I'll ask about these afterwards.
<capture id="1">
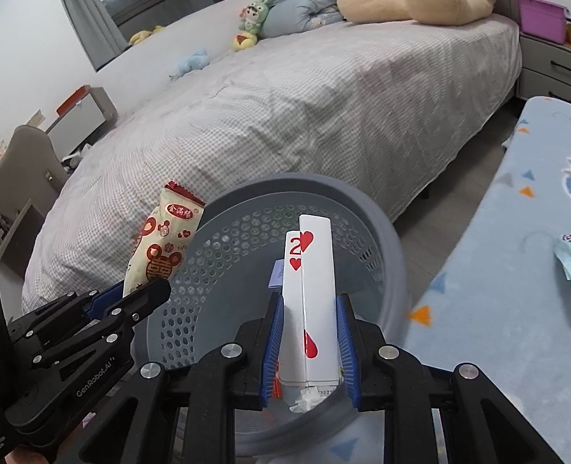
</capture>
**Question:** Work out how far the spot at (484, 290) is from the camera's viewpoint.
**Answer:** The spot at (484, 290) sits about 5.9 inches away.

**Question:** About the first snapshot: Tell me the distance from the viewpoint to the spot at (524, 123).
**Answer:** 9.3 inches or so.

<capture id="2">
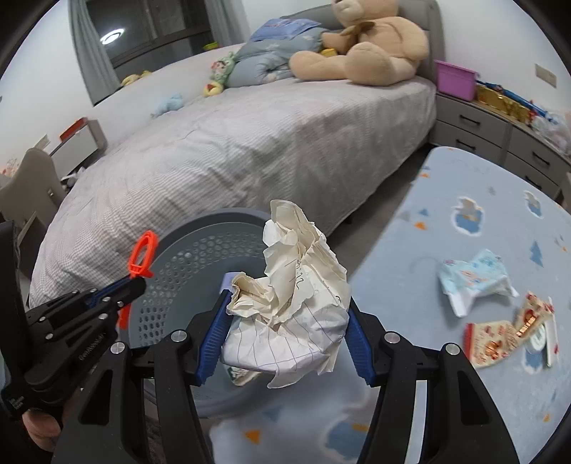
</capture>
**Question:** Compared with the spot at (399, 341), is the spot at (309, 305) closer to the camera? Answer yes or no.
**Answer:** no

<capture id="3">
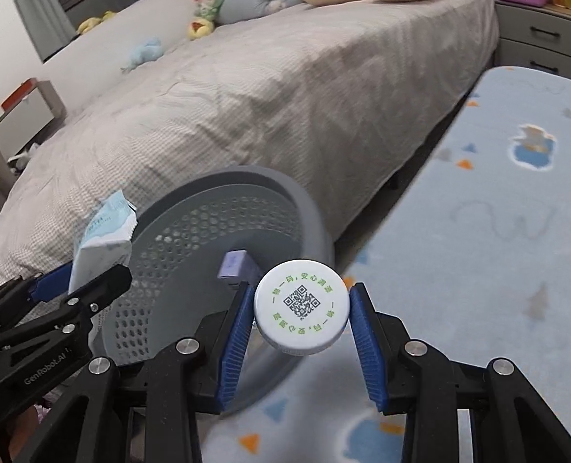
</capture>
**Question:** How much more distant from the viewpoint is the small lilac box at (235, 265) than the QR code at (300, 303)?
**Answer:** by 10.7 inches

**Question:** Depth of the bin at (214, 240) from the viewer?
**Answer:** The depth is 15.8 inches.

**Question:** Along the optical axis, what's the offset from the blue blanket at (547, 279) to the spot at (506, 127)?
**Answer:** Just about 4.3 inches.

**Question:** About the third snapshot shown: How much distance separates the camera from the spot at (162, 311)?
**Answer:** 14.6 inches, roughly.

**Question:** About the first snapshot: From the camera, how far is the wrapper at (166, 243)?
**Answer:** It's 6.7 inches away.

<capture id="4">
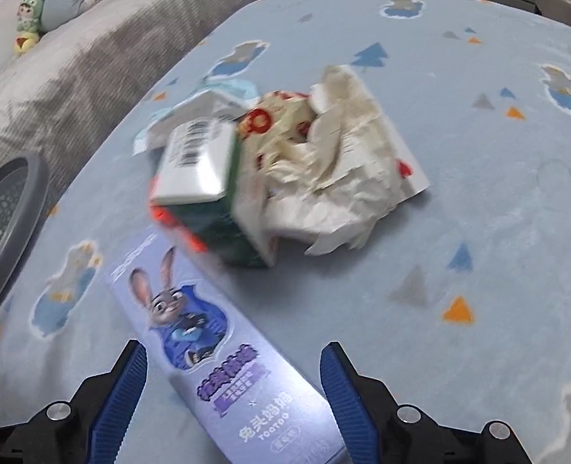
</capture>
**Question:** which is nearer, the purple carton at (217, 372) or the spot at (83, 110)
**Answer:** Pretty sure it's the purple carton at (217, 372).

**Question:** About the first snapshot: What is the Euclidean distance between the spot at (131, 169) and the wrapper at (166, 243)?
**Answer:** About 12.5 inches apart.

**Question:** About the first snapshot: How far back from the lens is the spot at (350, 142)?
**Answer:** Estimated at 17.2 inches.

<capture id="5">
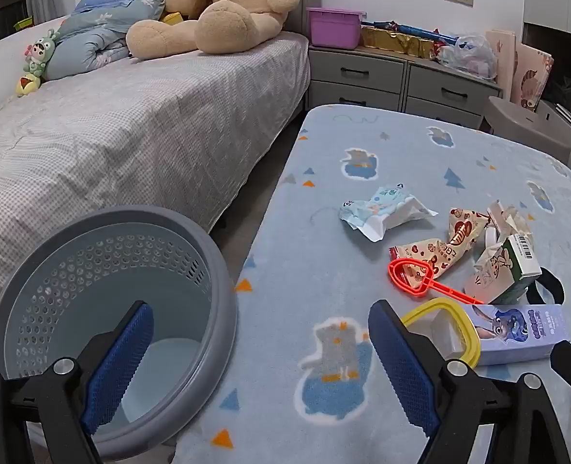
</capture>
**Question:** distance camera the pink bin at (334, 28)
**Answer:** Looks like 42.8 inches.

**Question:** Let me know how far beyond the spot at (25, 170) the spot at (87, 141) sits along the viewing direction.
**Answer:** The spot at (87, 141) sits 2.5 inches further back.

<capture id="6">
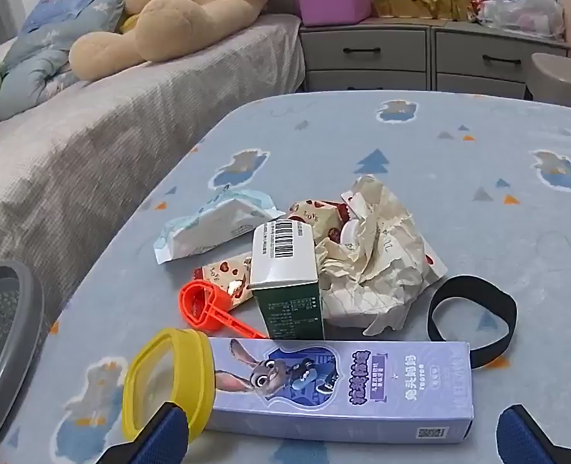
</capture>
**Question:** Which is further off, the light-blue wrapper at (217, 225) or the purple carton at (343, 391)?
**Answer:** It's the light-blue wrapper.

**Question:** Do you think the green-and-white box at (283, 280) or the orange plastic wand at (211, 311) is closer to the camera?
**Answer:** That's the green-and-white box.

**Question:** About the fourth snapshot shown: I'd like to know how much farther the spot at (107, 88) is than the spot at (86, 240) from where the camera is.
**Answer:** The spot at (107, 88) is farther by 12.5 inches.

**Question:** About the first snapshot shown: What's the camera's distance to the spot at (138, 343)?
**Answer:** Roughly 8.5 inches from the viewpoint.

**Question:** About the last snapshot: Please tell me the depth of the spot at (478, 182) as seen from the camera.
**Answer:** Looks like 13.2 inches.

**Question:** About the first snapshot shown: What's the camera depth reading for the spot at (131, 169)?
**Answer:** Estimated at 15.7 inches.

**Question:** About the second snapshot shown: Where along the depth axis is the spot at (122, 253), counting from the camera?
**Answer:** It's 12.7 inches away.

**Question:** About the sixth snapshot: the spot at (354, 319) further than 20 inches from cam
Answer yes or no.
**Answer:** no

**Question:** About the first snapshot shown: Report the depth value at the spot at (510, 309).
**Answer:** Somewhere near 5.2 inches.

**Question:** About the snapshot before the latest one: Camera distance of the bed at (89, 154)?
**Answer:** Its depth is about 15.1 inches.

